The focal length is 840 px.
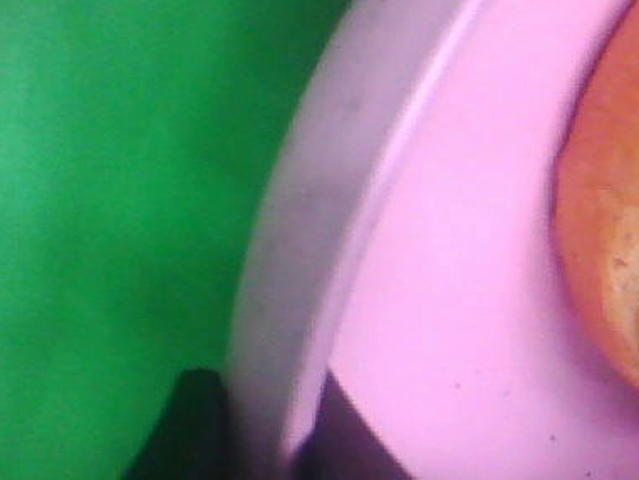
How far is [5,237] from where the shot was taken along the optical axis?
0.628 ft

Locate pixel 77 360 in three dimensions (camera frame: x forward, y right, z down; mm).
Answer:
(212, -62, 31)

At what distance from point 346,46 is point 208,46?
12.9 centimetres

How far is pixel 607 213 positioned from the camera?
0.149 m

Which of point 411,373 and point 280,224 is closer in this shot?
point 280,224

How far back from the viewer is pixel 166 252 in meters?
0.221

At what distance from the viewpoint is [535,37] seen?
0.132m

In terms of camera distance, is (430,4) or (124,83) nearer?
(430,4)

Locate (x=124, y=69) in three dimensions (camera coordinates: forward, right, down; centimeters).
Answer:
(20.0, -4.7, -4.2)

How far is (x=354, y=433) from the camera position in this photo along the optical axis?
0.101m

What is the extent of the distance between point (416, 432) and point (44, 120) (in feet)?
0.365

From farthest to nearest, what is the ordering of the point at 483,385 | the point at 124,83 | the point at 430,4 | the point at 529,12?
1. the point at 124,83
2. the point at 483,385
3. the point at 529,12
4. the point at 430,4

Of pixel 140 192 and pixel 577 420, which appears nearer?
pixel 577 420

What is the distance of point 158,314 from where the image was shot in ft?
0.736

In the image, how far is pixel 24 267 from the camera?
0.645 ft

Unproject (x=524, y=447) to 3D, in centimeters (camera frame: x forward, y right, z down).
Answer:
(16.3, 3.8, 3.8)

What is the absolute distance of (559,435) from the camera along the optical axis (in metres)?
0.168

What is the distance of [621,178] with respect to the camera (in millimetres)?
147

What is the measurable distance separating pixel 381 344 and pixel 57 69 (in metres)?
0.108

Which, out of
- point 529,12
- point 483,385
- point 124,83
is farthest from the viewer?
point 124,83

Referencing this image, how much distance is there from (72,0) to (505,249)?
0.370 ft

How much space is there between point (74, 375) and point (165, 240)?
0.042 m

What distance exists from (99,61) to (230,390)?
11.9 cm
